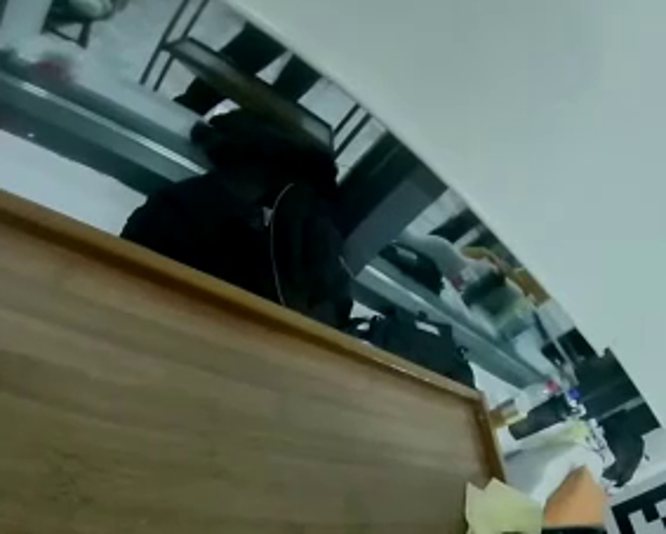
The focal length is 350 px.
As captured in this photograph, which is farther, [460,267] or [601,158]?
[460,267]

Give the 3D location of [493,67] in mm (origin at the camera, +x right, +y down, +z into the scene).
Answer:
(204, -295, 472)

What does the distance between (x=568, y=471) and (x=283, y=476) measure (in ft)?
3.428

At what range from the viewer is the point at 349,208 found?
2.518 feet

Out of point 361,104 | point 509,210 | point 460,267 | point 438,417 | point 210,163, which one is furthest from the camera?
point 460,267

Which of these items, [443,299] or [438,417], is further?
[443,299]

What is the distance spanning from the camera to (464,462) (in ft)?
0.893

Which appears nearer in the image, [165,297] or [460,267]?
[165,297]

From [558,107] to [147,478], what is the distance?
0.656 metres

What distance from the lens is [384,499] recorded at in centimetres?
20.3

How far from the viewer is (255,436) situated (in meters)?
0.189

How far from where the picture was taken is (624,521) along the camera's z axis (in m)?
0.115

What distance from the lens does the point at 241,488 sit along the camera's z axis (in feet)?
0.536

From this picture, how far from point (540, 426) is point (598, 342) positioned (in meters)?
0.327

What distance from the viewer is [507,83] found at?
1.588ft

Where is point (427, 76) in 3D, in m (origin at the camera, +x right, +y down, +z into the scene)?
(0.116, -0.268, 0.487)

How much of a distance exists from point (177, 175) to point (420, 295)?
676mm

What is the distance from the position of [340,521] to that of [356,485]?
0.093ft

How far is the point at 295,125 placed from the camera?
1.333 m

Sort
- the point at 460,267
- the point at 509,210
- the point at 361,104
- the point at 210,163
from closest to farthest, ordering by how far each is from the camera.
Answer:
the point at 361,104 → the point at 509,210 → the point at 210,163 → the point at 460,267

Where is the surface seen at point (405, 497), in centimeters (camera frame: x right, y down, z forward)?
(4.7, 16.2, 21.2)

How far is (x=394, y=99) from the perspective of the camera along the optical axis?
50.7 cm

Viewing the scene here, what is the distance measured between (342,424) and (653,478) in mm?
200
